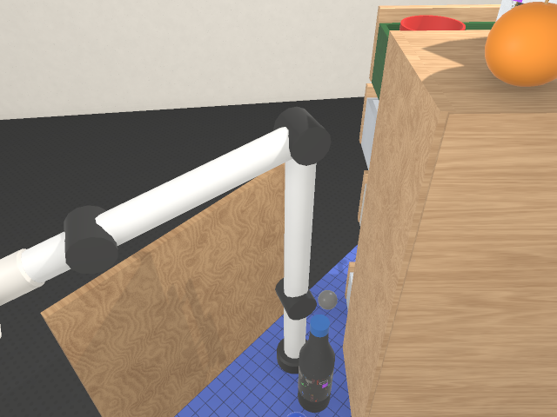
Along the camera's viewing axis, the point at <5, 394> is 158cm out.
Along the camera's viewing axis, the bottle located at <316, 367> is 69cm out.
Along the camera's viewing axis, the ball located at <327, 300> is 93cm out.
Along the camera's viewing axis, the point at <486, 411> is 63cm out.
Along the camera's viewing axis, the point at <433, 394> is 60cm out.
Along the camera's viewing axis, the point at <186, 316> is 116cm out.
